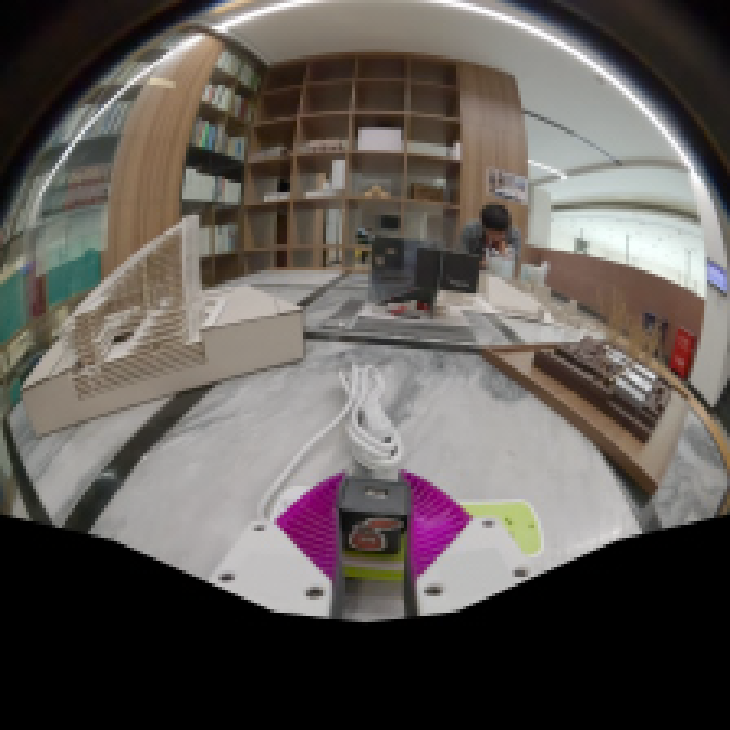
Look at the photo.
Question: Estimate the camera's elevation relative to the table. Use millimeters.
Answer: 202

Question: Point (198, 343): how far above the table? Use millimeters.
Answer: 68

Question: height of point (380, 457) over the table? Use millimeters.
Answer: 24

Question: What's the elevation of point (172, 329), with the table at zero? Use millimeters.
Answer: 96

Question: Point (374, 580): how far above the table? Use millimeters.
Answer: 0

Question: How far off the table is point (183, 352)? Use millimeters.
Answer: 61

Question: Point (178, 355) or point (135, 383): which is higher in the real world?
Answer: point (178, 355)

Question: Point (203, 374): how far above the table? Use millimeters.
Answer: 19

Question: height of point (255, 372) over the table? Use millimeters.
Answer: 0

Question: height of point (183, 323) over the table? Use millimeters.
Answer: 101

